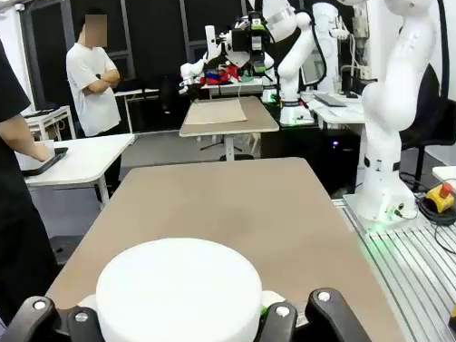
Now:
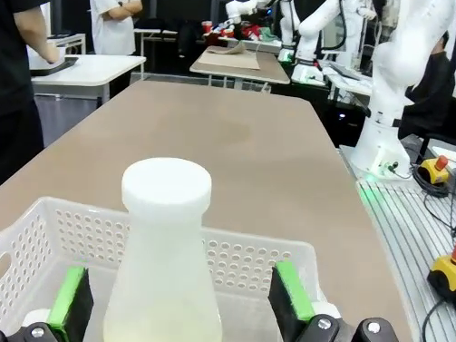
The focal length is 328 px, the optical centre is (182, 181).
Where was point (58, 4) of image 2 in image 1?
[38, 78]
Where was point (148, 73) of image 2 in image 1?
[136, 133]
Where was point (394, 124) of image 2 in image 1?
[394, 168]
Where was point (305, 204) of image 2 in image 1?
hidden
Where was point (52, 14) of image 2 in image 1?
[33, 90]
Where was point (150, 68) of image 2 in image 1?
[138, 128]
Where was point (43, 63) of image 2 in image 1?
[35, 163]
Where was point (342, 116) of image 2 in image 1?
[335, 144]
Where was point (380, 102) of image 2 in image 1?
[376, 147]
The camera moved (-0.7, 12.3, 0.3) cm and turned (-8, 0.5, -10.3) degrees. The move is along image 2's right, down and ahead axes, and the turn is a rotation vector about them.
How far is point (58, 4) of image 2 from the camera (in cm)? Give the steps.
Same point in image 1: (38, 78)
Lens distortion: too large to triangulate
Estimated depth ≈ 465.4 cm
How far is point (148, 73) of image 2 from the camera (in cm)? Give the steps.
Same point in image 1: (136, 133)
Lens distortion: too large to triangulate
Estimated depth ≈ 498.2 cm
